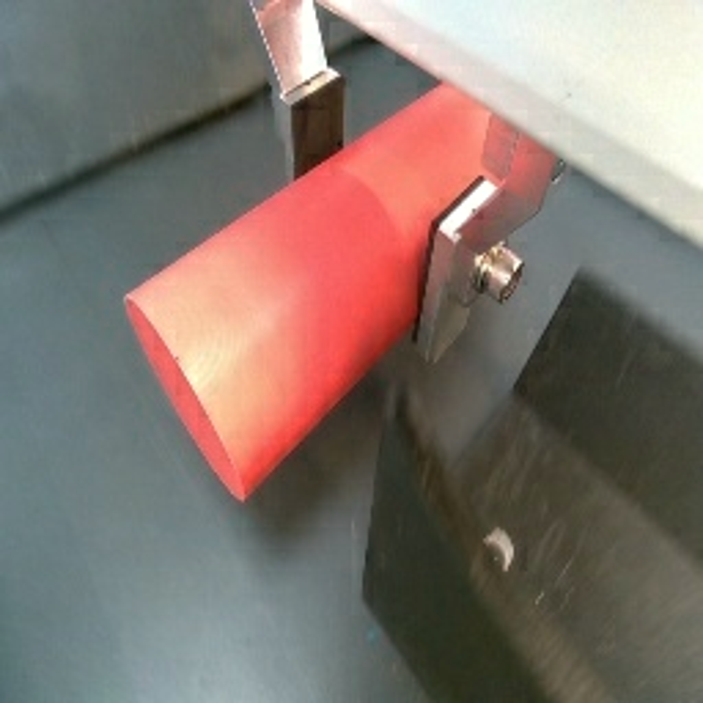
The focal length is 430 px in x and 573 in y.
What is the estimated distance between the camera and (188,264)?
119 mm

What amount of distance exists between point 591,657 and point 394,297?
3.66 inches

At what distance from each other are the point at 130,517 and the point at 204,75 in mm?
198

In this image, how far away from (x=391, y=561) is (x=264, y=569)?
0.169 ft

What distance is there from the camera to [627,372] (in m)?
0.137

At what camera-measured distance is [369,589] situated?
0.387 ft

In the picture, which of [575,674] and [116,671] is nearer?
[575,674]

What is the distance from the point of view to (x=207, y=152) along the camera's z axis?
24.2 cm

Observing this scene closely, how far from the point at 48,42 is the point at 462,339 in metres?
0.227

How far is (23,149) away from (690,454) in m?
0.289

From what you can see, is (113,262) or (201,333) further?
(113,262)

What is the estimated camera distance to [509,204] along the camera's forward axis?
0.113 metres

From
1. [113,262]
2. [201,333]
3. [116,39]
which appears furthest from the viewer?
[116,39]

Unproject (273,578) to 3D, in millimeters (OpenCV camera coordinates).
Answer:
(-21, 51, 130)

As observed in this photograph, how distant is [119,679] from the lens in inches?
4.58

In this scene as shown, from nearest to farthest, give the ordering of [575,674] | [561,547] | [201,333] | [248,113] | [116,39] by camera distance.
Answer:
[575,674], [201,333], [561,547], [116,39], [248,113]

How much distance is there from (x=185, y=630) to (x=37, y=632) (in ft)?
0.137

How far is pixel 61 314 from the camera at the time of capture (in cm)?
18.1

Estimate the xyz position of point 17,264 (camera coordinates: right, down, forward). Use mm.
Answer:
(-149, -31, 195)

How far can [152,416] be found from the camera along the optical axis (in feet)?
0.517

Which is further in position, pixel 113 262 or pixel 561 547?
pixel 113 262

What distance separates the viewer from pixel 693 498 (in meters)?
0.127

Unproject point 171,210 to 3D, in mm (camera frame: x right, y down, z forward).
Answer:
(-87, -55, 216)
